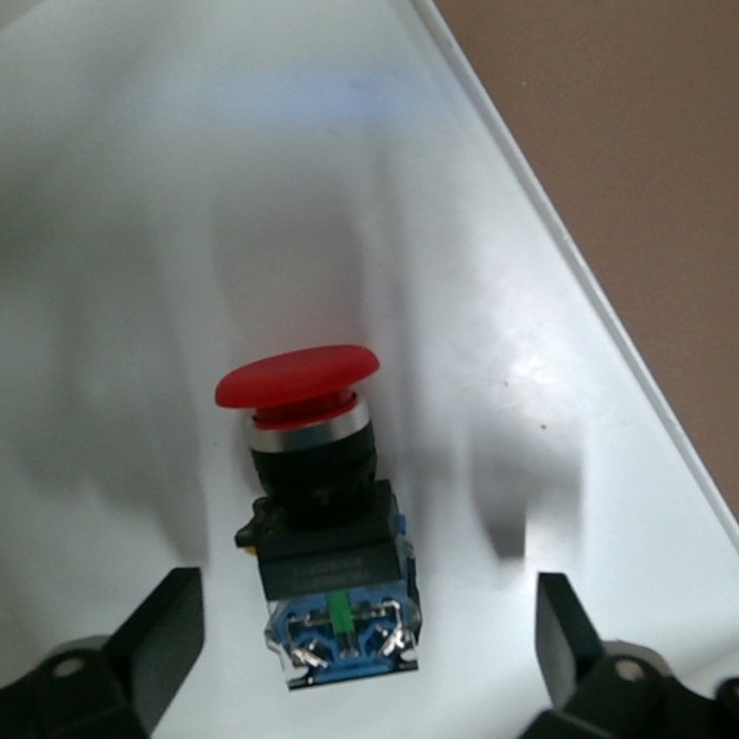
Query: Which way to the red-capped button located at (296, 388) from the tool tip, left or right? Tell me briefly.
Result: The lateral correction needed for the red-capped button located at (296, 388) is to the left.
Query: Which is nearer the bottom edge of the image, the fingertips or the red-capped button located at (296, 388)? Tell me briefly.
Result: The fingertips are nearer the bottom of the image than the red-capped button located at (296, 388).
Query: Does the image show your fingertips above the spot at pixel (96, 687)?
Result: Yes.
